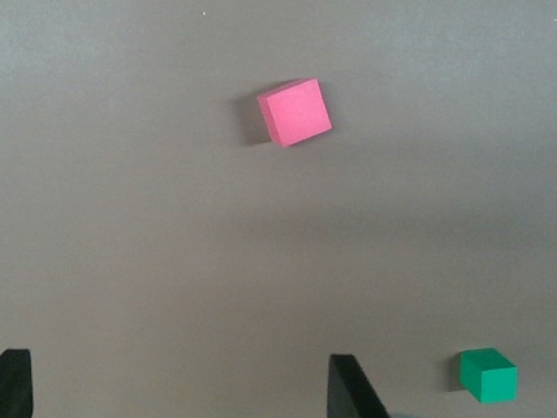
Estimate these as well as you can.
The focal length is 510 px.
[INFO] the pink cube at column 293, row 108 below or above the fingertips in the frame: above
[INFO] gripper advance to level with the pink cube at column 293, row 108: 40.3 cm
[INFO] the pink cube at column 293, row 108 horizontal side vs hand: right
